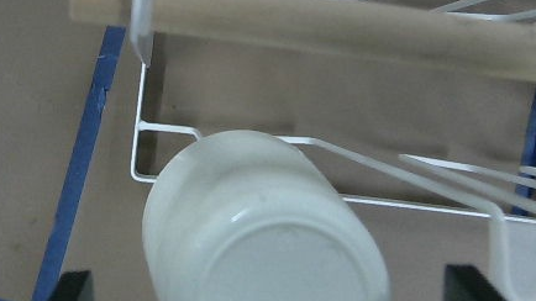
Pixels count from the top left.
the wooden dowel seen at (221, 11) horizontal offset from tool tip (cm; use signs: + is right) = -1.2
